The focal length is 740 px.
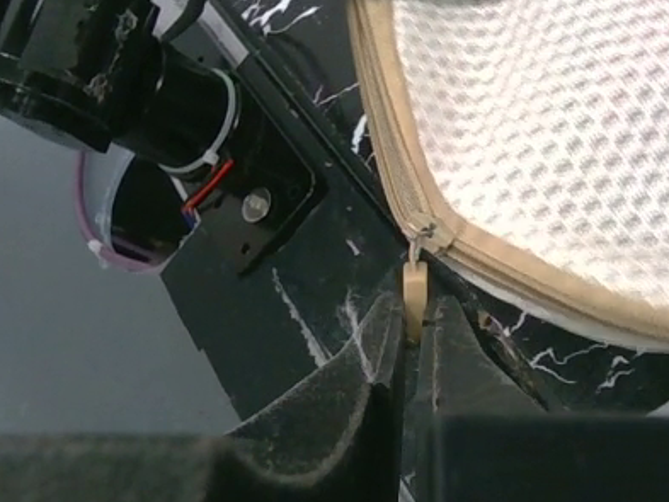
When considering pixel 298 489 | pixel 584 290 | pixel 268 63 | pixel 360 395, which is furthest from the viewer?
pixel 268 63

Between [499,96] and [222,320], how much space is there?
28.5cm

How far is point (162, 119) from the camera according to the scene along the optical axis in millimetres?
394

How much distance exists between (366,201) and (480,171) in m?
0.229

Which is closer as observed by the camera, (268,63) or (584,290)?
(584,290)

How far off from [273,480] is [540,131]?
107 mm

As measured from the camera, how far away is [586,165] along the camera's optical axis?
0.428ft

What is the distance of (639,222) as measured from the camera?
0.416 feet

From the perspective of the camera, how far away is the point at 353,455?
7.0 centimetres

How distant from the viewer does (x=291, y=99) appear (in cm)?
42.2

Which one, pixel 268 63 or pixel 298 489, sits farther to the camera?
pixel 268 63

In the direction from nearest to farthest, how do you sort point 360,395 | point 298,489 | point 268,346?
point 298,489 → point 360,395 → point 268,346

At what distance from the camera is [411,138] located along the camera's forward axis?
142mm

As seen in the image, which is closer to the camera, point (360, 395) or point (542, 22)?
point (360, 395)

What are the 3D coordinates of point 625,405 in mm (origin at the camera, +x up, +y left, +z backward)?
(-56, -105, -255)

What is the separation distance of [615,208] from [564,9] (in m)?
0.042

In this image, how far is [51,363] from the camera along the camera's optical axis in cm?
49.3

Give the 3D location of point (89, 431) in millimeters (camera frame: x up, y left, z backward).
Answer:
(-102, 136, -448)

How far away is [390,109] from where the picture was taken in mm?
147

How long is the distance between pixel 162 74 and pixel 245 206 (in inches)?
3.10

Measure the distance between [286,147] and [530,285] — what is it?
0.940 feet

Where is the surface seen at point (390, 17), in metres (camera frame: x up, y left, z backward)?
(0.049, -0.012, -0.155)

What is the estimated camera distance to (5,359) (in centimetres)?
52.8
